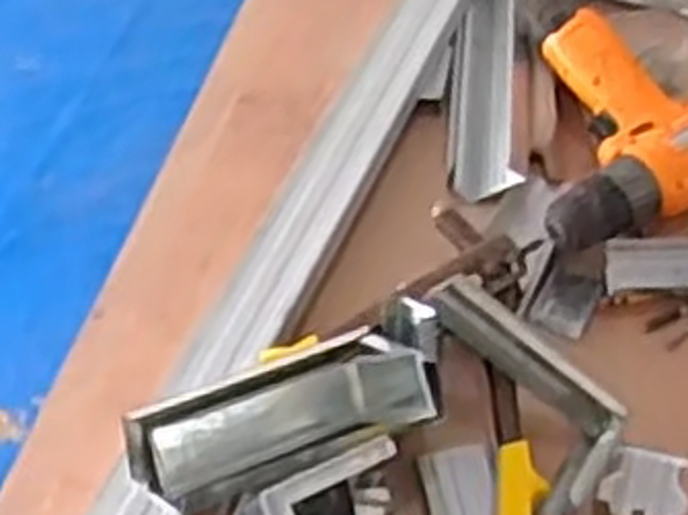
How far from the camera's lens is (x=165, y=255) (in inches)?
37.33

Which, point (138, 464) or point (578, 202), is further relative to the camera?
point (578, 202)

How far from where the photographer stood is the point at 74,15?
88.91 inches

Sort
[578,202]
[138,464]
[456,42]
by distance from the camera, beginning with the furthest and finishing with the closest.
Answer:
[456,42] → [578,202] → [138,464]

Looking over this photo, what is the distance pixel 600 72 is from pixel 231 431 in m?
0.379

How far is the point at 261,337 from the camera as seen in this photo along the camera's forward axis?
88.2 centimetres

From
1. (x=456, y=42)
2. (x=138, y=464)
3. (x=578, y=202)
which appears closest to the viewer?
(x=138, y=464)

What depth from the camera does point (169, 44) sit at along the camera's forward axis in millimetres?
2161

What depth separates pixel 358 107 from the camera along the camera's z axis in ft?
3.273

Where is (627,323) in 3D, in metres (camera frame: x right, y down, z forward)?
(0.185, 0.044, 0.902)

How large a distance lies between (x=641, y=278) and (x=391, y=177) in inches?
7.83

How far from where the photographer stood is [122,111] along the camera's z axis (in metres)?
2.086

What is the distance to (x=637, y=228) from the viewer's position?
36.81 inches

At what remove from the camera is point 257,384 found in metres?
0.808

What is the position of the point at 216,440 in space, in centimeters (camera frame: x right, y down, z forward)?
(-6.8, 9.9, 79.1)

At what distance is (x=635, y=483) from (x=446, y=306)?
15.6 cm

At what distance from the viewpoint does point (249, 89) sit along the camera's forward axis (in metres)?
1.049

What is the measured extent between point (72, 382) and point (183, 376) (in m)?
0.080

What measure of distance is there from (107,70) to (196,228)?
1258 mm

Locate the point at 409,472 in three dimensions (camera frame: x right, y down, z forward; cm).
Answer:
(4.0, 12.5, 82.6)

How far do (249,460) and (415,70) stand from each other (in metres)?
0.350

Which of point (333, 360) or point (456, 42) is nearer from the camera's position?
point (333, 360)
